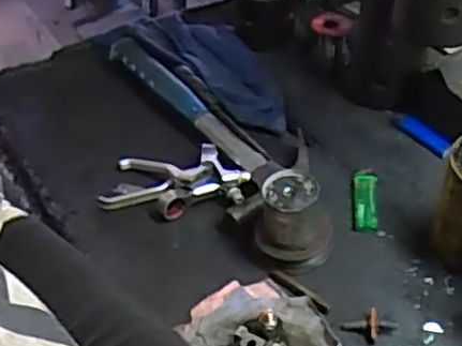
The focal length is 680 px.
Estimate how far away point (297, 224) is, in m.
0.595
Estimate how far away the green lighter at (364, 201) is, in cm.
69.5
